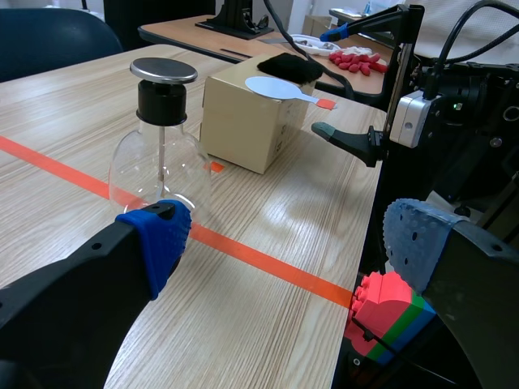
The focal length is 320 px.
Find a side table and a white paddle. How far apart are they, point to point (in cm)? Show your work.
Side table: pixel (212, 40), depth ≈ 89.1 cm
White paddle: pixel (280, 87), depth ≈ 38.9 cm
Gap across the image ≈ 35.2 cm
Depth gap = 89.1 − 38.9 = 50.2 cm
Straight-line distance = √(gap across the image² + depth gap²) = √(35.2² + 50.2²) = 61.3 cm
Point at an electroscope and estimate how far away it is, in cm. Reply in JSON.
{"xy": [162, 154], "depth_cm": 26.4}
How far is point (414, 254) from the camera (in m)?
0.103
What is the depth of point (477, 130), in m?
0.316
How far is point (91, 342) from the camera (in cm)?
7.8
